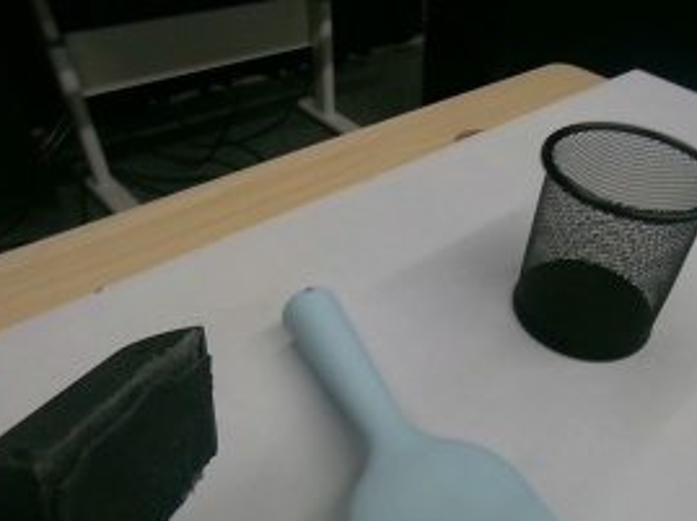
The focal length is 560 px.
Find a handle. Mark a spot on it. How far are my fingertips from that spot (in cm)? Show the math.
Where the fingertips would meet: at (480, 348), depth ≈ 11.4 cm
Handle: at (327, 340), depth ≈ 27.0 cm
Forward = object depth - fingertip depth = 27.0 - 11.4 = 15.6 cm
Right of the fingertips ≈ -6.0 cm
Down from the fingertips ≈ 0.7 cm
Straight-line distance = √(forward² + right² + down²) = √(15.6² + (-6.0)² + 0.7²) = 16.7 cm
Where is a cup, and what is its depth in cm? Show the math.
Location: (633, 190)
Edges: (548, 346), (654, 132)
Apparent span = √((654 - 548)² + (346 - 132)²) = 239 px
Actual span ≈ 12.8 cm
Distance from the camera = focal length × actual span / apparent span = 560 × 12.8 / 239 = 30.0 cm
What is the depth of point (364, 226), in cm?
38.2
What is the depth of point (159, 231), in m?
0.394
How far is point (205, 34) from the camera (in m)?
1.558
